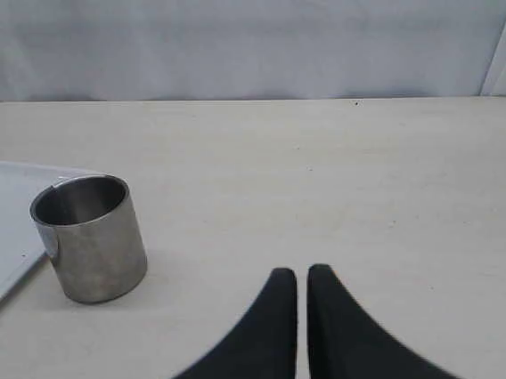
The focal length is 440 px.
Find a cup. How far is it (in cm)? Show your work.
Location: (84, 262)
Edges: (71, 178), (111, 298)
Size in the image = √((111 - 71)² + (298 - 178)²) = 126 px
Physical size ≈ 10.3 cm
Distance = focal length × physical size / size in the image = 440 × 10.3 / 126 = 36.0 cm
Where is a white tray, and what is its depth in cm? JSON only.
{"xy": [22, 180], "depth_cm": 49.8}
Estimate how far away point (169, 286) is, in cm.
36.6
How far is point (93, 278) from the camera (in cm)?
33.9
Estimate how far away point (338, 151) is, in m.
0.555
